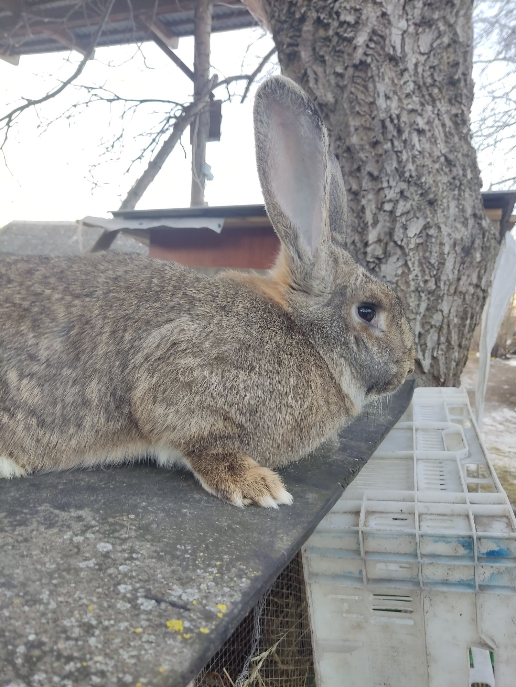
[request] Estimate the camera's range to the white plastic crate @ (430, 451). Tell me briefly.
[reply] Roughly 1189 millimeters.
